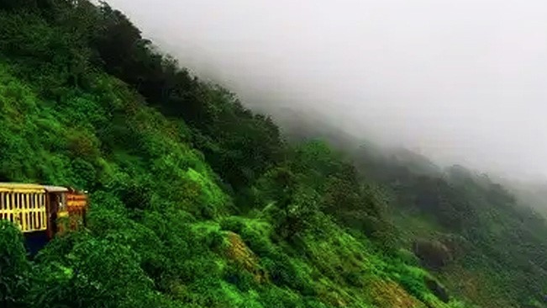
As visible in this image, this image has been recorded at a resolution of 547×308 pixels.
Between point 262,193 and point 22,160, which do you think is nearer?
point 22,160

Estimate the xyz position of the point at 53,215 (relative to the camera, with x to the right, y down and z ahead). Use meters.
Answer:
(-7.58, 2.12, 27.85)

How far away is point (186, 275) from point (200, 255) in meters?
2.56

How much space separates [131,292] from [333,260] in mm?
25227

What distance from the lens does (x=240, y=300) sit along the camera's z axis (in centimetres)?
2417

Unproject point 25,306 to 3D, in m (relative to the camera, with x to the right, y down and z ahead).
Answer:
(-3.92, 2.41, 12.82)

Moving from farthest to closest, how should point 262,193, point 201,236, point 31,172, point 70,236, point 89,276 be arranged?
point 262,193 → point 31,172 → point 201,236 → point 70,236 → point 89,276

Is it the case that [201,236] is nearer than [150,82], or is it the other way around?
[201,236]

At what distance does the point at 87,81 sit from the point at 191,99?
12.6 m

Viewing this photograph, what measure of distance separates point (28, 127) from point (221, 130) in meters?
22.0

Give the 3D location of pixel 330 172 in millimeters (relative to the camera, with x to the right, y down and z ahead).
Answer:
(4671, 1546, 65919)

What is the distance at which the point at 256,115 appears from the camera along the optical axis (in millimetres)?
72230

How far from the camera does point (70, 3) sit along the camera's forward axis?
186 ft

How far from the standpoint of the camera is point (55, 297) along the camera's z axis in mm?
12091

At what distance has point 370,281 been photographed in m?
38.8

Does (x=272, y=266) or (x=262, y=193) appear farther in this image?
(x=262, y=193)

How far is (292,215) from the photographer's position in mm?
35284

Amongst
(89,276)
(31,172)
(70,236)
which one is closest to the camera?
(89,276)

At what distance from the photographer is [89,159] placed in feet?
124

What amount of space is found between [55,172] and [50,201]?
24.5ft

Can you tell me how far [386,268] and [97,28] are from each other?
1030 inches

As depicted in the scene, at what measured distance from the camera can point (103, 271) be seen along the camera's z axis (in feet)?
40.4

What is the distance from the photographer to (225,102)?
67.6 metres
